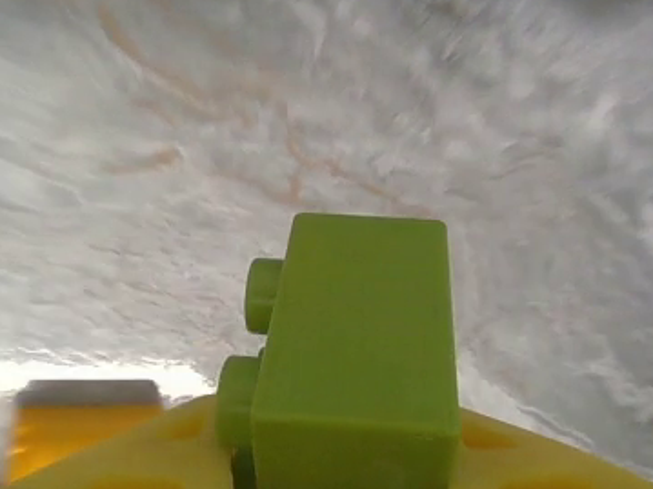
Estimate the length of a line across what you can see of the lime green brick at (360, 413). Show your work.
Actual size: about 2.4 cm
Edge pixels: (219, 413), (457, 413)
Apparent size = 457 - 219 = 238 px
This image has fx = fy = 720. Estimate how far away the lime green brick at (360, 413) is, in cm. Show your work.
Distance = focal length * actual size / apparent size = 720 * 2.4 / 238 = 7.3 cm
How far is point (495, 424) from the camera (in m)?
0.082
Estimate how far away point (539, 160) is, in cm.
29.3
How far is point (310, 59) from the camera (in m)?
0.244
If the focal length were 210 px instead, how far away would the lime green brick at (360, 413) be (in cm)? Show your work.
Distance = focal length * actual size / apparent size = 210 * 2.4 / 238 = 2.1 cm
